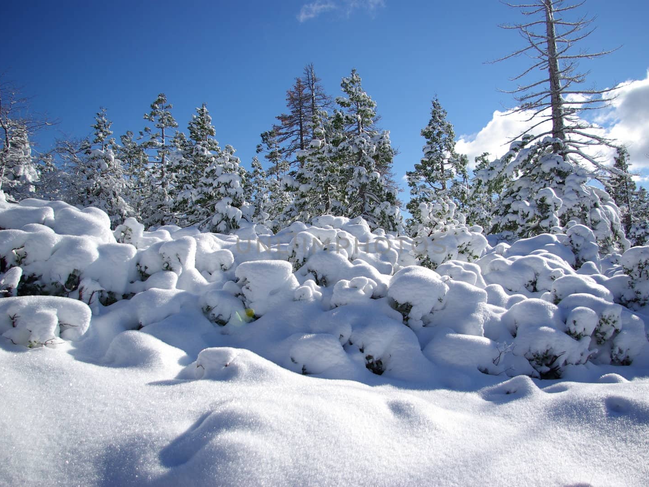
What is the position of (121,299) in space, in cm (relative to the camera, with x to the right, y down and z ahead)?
(-240, 66, 399)

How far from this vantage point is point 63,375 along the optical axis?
2.38 metres

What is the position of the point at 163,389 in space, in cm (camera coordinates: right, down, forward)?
(-114, 104, 238)

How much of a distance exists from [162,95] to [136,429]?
87.4 ft

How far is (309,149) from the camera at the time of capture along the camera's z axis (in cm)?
1331

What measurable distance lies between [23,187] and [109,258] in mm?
20577

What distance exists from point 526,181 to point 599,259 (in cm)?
482

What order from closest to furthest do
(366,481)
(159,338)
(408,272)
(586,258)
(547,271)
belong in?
(366,481) < (159,338) < (408,272) < (547,271) < (586,258)

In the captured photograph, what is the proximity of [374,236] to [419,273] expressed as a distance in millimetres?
2107

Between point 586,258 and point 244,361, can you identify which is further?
point 586,258

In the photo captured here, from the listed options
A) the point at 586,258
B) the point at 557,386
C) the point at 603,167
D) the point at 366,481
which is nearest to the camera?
the point at 366,481

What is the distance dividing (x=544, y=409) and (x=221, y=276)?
3.85 meters

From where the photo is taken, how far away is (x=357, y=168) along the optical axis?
12629mm

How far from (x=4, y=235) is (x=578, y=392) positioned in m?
5.69

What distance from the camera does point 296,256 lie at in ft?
15.9

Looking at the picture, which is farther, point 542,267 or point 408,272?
point 542,267

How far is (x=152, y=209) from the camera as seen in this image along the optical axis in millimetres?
19743

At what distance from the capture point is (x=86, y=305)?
10.6 ft

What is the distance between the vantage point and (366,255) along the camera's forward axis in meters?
5.09

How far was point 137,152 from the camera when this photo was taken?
28561 mm

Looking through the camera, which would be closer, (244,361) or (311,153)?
(244,361)

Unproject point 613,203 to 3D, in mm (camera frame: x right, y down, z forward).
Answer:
(8738, -1197, 9425)

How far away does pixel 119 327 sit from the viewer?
3417mm
